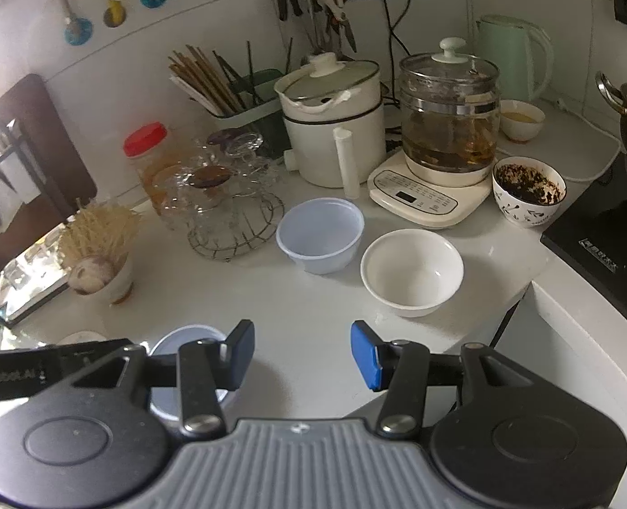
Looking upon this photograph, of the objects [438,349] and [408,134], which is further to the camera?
[408,134]

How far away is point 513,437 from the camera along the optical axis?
47mm

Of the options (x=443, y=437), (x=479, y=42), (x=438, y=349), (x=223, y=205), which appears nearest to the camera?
(x=443, y=437)

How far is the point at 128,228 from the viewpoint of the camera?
1.508 ft

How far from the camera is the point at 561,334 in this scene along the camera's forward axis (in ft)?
1.136

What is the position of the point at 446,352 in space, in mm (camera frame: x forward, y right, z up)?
(341, 148, -110)

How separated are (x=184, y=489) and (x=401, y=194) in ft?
1.578

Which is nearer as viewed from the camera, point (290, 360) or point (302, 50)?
point (290, 360)

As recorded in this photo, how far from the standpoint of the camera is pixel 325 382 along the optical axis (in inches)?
13.54

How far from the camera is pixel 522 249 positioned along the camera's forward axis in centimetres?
40.7

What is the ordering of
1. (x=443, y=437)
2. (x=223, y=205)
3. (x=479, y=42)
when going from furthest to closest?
(x=479, y=42) > (x=223, y=205) > (x=443, y=437)

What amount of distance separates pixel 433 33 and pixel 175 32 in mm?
674

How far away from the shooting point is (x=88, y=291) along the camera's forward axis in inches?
16.28

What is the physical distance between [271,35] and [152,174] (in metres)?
0.374

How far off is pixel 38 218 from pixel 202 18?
0.494 metres

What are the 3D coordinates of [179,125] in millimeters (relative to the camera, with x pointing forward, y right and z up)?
(603, -272, 262)

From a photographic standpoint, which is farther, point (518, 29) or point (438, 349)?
point (518, 29)

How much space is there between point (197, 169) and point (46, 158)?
0.330m

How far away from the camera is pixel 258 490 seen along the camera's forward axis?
0.133ft

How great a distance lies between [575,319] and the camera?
1.041 ft

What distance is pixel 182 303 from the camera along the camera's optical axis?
0.458 metres

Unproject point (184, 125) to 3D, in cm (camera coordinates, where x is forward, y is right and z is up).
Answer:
(60.8, -26.3, 26.3)

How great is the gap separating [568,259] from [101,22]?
34.03 inches
